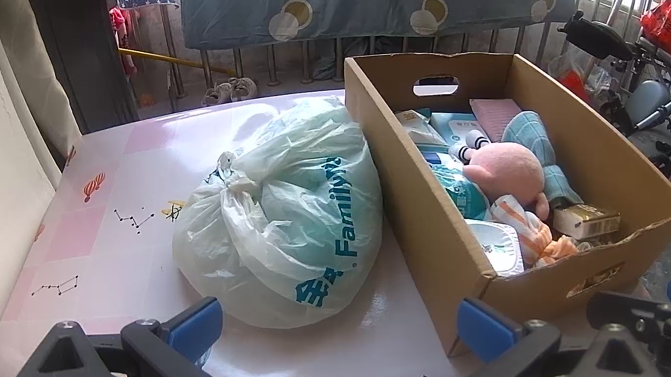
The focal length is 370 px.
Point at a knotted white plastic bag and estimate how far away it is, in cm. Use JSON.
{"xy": [283, 225], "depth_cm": 33.2}
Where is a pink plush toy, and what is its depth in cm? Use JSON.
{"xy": [508, 171], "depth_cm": 37.5}
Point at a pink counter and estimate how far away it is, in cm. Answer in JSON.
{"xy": [107, 195], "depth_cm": 48.4}
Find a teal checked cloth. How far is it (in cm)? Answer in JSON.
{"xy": [539, 147], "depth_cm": 41.3}
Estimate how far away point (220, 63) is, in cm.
150.8
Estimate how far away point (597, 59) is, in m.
1.280
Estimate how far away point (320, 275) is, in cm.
31.8
